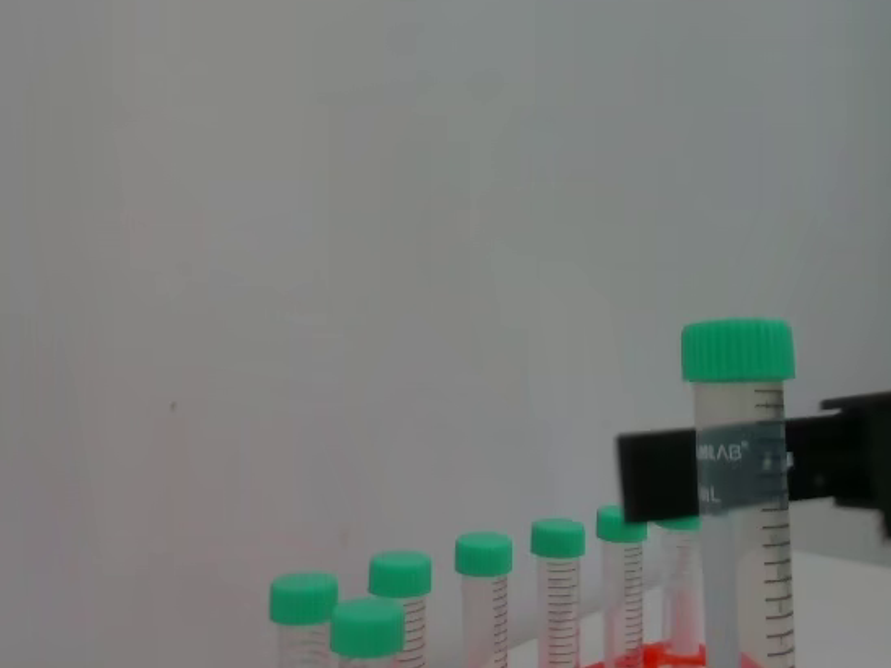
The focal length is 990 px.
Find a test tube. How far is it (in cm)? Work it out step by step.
Position in the image: (623, 538)
Endpoints: (602, 591), (643, 591)
Size in pixels = 643 - 602 = 41 px
Real size ≈ 1.8 cm
Depth = focal length * real size / size in pixels = 990 * 1.8 / 41 = 43.5 cm
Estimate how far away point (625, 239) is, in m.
0.67
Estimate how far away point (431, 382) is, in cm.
54.3
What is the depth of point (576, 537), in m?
0.40
